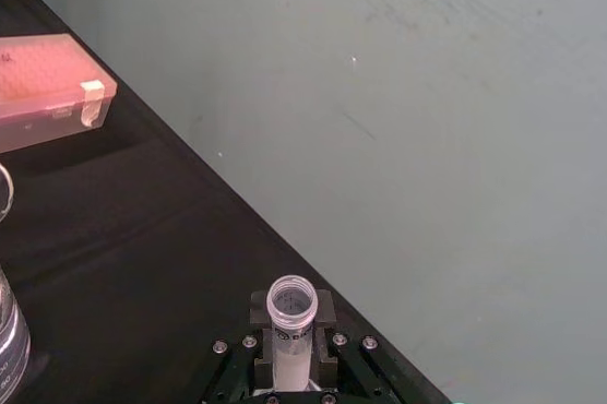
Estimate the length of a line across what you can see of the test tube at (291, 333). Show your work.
True size ≈ 1.3 cm
Edge pixels: (273, 333), (312, 333)
Size in the image = 312 - 273 = 39 px
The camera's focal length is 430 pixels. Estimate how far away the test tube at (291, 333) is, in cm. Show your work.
Distance from the camera = focal length × true size / size in the image = 430 × 1.3 / 39 = 14.3 cm
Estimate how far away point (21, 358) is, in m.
0.236
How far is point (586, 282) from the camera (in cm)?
60.7
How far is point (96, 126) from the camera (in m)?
0.416
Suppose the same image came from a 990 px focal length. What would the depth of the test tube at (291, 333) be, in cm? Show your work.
Distance from the camera = focal length × true size / size in the image = 990 × 1.3 / 39 = 33.0 cm
